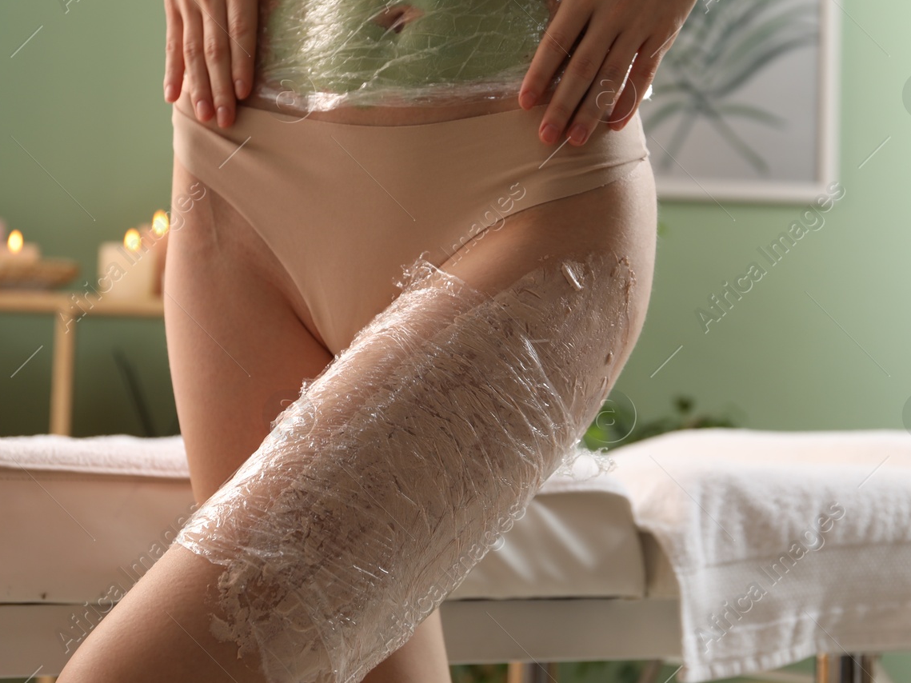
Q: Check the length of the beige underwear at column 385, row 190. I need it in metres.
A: It's 0.302 metres long.
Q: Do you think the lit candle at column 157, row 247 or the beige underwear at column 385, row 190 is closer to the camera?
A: It's the beige underwear.
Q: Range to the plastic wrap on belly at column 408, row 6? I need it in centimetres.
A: Around 99.0 centimetres.
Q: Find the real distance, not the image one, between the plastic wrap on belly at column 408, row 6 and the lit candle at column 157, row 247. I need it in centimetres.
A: The distance is about 124.9 centimetres.
